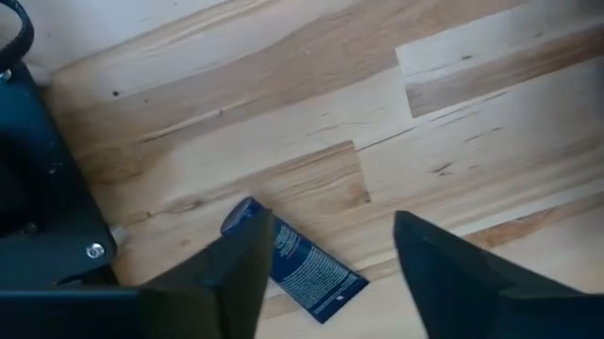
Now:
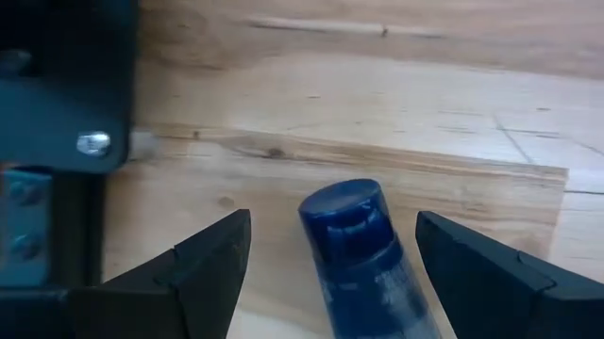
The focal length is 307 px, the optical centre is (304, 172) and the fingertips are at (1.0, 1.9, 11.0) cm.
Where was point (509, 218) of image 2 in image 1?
[337, 178]
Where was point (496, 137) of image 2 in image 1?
[308, 139]
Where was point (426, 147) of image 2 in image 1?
[275, 162]
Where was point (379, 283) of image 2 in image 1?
[277, 247]
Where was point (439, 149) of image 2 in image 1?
[282, 159]
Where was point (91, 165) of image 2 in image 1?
[99, 262]
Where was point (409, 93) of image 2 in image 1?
[252, 138]
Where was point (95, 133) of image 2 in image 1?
[92, 245]
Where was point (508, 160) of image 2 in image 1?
[319, 149]
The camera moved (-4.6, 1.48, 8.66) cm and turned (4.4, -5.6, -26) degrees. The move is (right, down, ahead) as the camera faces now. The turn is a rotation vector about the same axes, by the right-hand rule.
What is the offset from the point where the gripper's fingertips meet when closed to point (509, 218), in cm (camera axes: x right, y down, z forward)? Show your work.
In image 1: (337, 178)
Lens distortion: small
Corrected for the turn = (337, 178) rotated by (-4.4, 5.6, 26) degrees = (356, 222)
Parallax in x = 356 - 509 = -153 px
Pixels from centre = 356 - 304 = 52 px
Depth = (focal length * move right - pixels from centre * move ahead) / parallax = (307 * (-4.6) - 52 * 8.66) / (-153) = (-1412.2 - 450.32) / (-153) = -1862.52 / (-153) = 12.2 cm
Right of the camera ~ 8.3 cm
Down from the camera ~ 1.9 cm
Offset = (right, down, depth) - fingertips = (8.3, 1.9, 12.2) - (1.0, 1.9, 11.0) = (7.3, 0.0, 1.2) cm
Would the fingertips close on that exact spot? no
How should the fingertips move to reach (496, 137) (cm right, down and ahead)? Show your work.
In image 1: (308, 139)
Lens distortion: small
Corrected for the turn = (308, 139) rotated by (-4.4, 5.6, 26) degrees = (346, 174)
Parallax in x = 346 - 496 = -150 px
Pixels from centre = 346 - 304 = 42 px
Depth = (focal length * move right - pixels from centre * move ahead) / parallax = (307 * (-4.6) - 42 * 8.66) / (-150) = (-1412.2 - 363.72) / (-150) = -1775.92 / (-150) = 11.8 cm
Right of the camera = (x - centre x) * depth / focal length = (496 - 304) * 11.8 / 307 = 7.4 cm
Down from the camera = (y - centre y) * depth / focal length = (137 - 172) * 11.8 / 307 = -1.3 cm
Offset = (right, down, depth) - fingertips = (7.4, -1.3, 11.8) - (1.0, 1.9, 11.0) = (6.4, -3.2, 0.8) cm
Would the fingertips close on that exact spot? no
